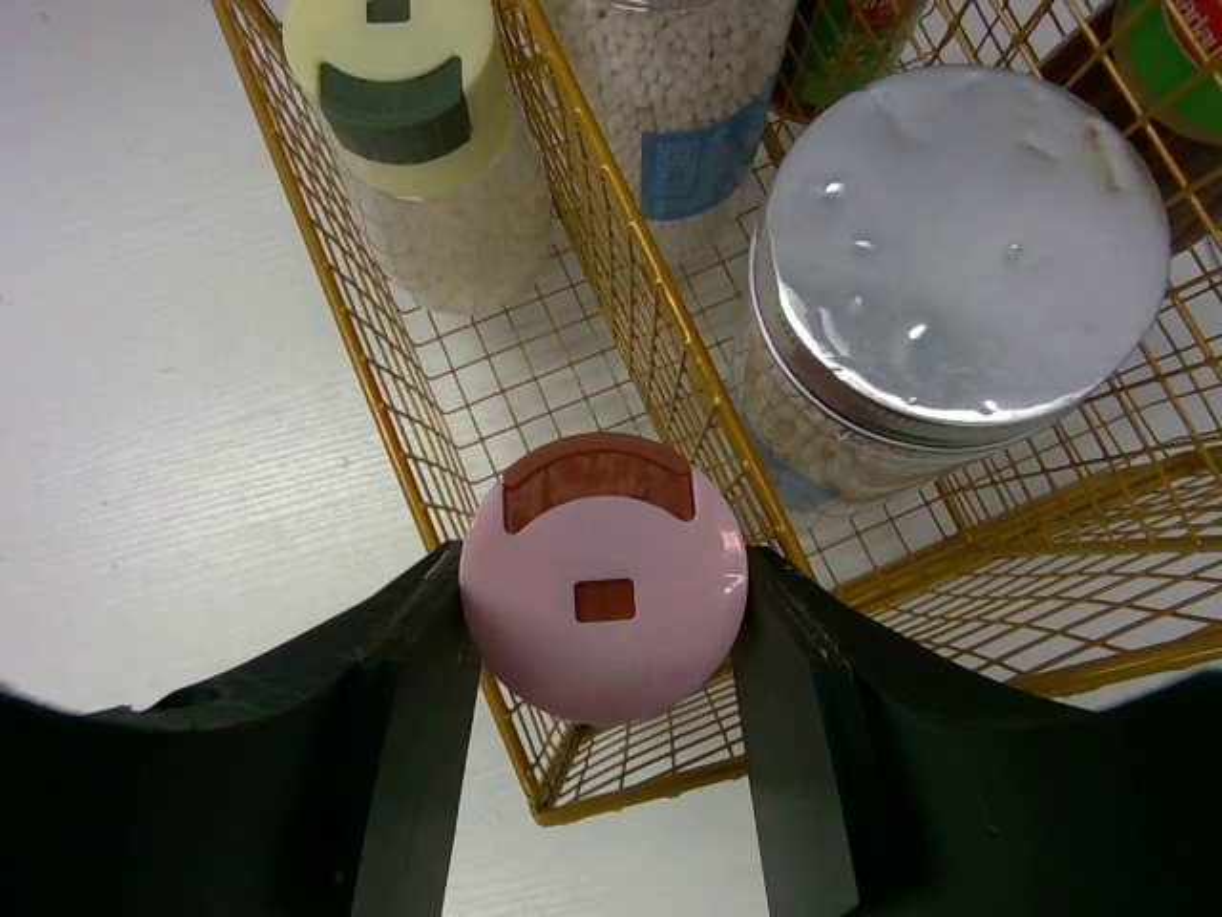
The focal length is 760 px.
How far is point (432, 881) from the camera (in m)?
0.107
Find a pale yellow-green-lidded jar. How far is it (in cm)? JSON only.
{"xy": [401, 117], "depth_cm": 16.0}
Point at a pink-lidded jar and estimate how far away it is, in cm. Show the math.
Pixel: (600, 608)
Edge pixels: (603, 434), (603, 725)
Size in pixels = 725 - 434 = 291 px
Real size ≈ 5.1 cm
Depth = focal length · real size / size in pixels = 760 · 5.1 / 291 = 13.3 cm
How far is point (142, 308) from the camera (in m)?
0.313
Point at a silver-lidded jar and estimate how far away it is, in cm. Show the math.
Pixel: (953, 247)
Edge pixels: (856, 92), (1011, 439)
Size in pixels = √((1011 - 856)² + (439 - 92)²) = 380 px
Real size ≈ 5.6 cm
Depth = focal length · real size / size in pixels = 760 · 5.6 / 380 = 11.2 cm
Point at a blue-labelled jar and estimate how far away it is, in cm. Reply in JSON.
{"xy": [692, 96], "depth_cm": 16.1}
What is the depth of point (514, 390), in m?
0.298
